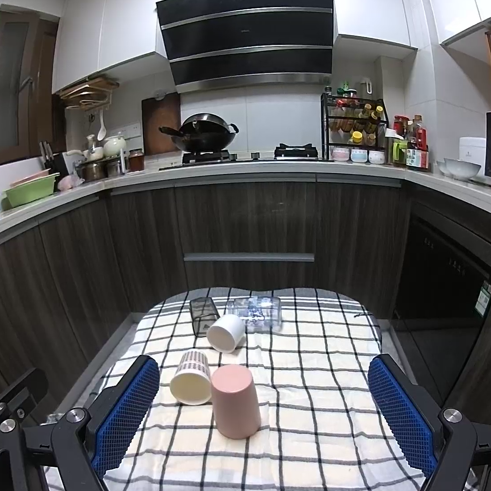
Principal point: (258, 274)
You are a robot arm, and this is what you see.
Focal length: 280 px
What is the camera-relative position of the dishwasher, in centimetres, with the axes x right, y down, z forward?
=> (57.7, -0.7, 72.6)
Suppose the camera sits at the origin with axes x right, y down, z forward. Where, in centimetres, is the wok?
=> (-27.3, -67.9, 116.4)
